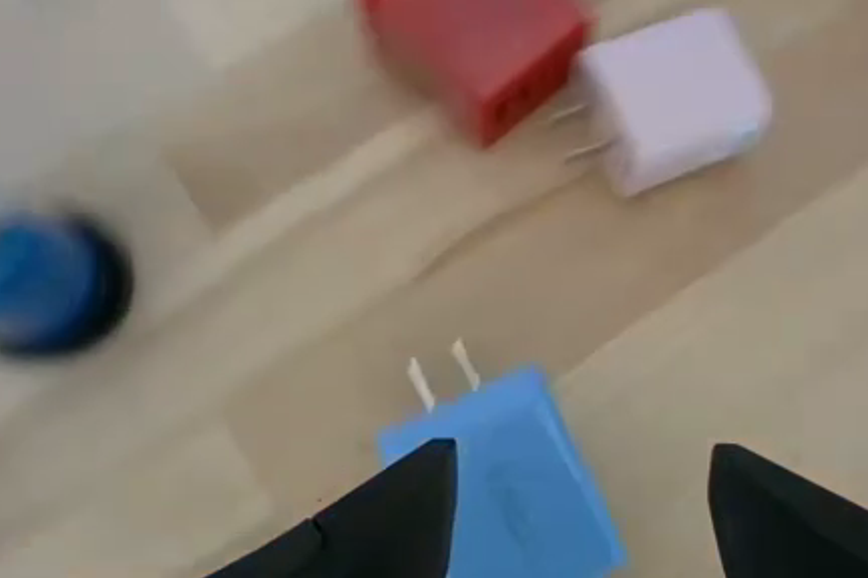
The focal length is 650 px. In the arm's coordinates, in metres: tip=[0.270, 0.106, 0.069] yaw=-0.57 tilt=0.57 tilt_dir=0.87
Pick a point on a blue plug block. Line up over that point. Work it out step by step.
Blue plug block: at (513, 498)
Where the gripper would land: (545, 479)
Gap right in the image ~ -0.008 m
Gap up in the image ~ -0.004 m
Image right, in the arm's axes = (cos(yaw), sin(yaw)) = (cos(-0.57), sin(-0.57)) = (0.842, -0.540)
Image up, in the arm's axes = (-sin(yaw), cos(yaw)) = (0.540, 0.842)
Move = gap right * image right + gap up * image up = -0.008 * (0.842, -0.540) + (-0.004) * (0.540, 0.842) = (-0.009, 0.001) m
Goal = tip + move = (0.270, 0.106) + (-0.009, 0.001) = (0.261, 0.107) m
Length of the move = sqrt((-0.009)**2 + 0.001**2) = 0.009 m
Lined up before moving (within 0.02 m)? 0.009 < 0.02, so yes
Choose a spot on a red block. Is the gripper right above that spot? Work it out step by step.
Red block: at (471, 45)
Where the gripper would land: (545, 479)
Gap right in the image ~ -0.019 m
Gap up in the image ~ 0.119 m
Image right, in the arm's axes = (cos(yaw), sin(yaw)) = (cos(-0.57), sin(-0.57)) = (0.842, -0.540)
Image up, in the arm's axes = (-sin(yaw), cos(yaw)) = (0.540, 0.842)
Move = gap right * image right + gap up * image up = -0.019 * (0.842, -0.540) + 0.119 * (0.540, 0.842) = (0.048, 0.110) m
Goal = tip + move = (0.270, 0.106) + (0.048, 0.110) = (0.318, 0.216) m
Length of the move = sqrt(0.048**2 + 0.110**2) = 0.120 m
Lined up (within 0.02 m)? 0.120 >= 0.02, so no
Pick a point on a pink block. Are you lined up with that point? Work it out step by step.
Pink block: at (678, 99)
Where the gripper would land: (545, 479)
Gap right in the image ~ 0.038 m
Gap up in the image ~ 0.105 m
Image right, in the arm's axes = (cos(yaw), sin(yaw)) = (cos(-0.57), sin(-0.57)) = (0.842, -0.540)
Image up, in the arm's axes = (-sin(yaw), cos(yaw)) = (0.540, 0.842)
Move = gap right * image right + gap up * image up = 0.038 * (0.842, -0.540) + 0.105 * (0.540, 0.842) = (0.089, 0.068) m
Goal = tip + move = (0.270, 0.106) + (0.089, 0.068) = (0.359, 0.174) m
Length of the move = sqrt(0.089**2 + 0.068**2) = 0.112 m
Lined up (within 0.02 m)? 0.112 >= 0.02, so no
